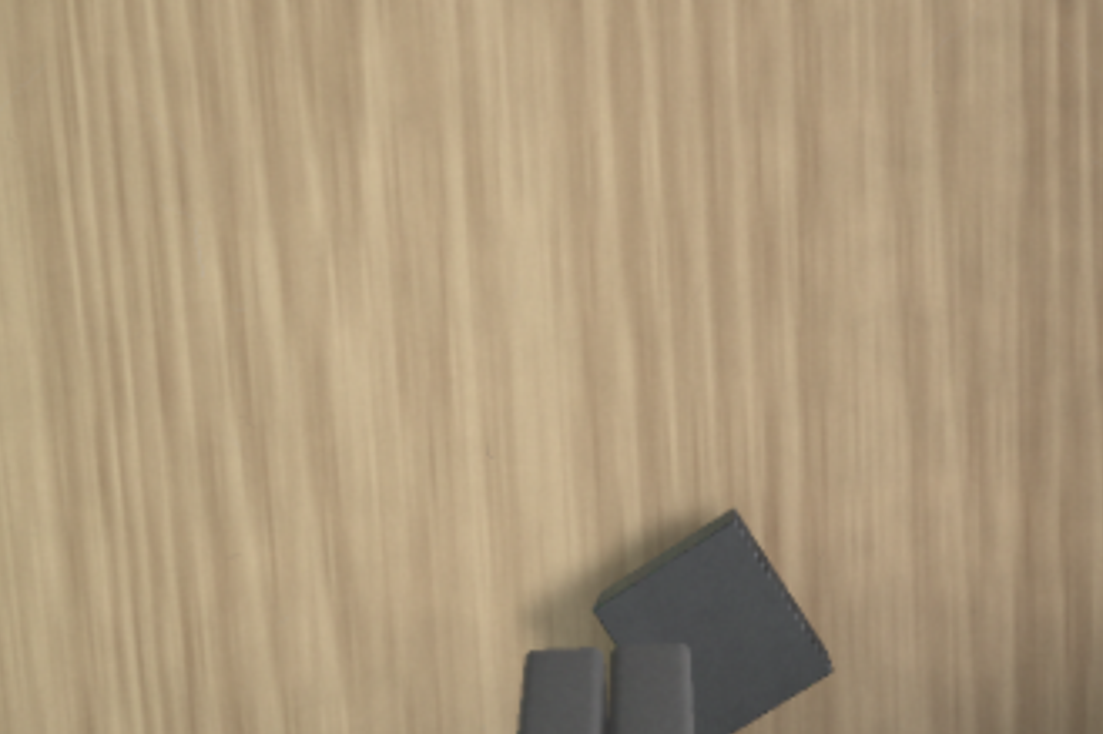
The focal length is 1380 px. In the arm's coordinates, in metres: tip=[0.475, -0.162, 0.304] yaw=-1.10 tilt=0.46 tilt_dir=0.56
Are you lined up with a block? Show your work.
Block: pixel (719, 625)
Where the gripper would land: (684, 480)
Offset right in the image ≈ 0.010 m
Offset up in the image ≈ -0.044 m
Image right, in the arm's axes = (cos(yaw), sin(yaw)) = (cos(-1.10), sin(-1.10)) = (0.454, -0.891)
Image up, in the arm's axes = (-sin(yaw), cos(yaw)) = (0.891, 0.454)
Move = offset right × image right + offset up × image up = 0.010 × (0.454, -0.891) + (-0.044) × (0.891, 0.454) = (-0.035, -0.029) m
Target = tip + move = (0.475, -0.162) + (-0.035, -0.029) = (0.440, -0.191) m
Length of the move = √((-0.035)² + (-0.029)²) = 0.045 m
Lined up (within 0.02 m)? 0.045 ≥ 0.02, so no
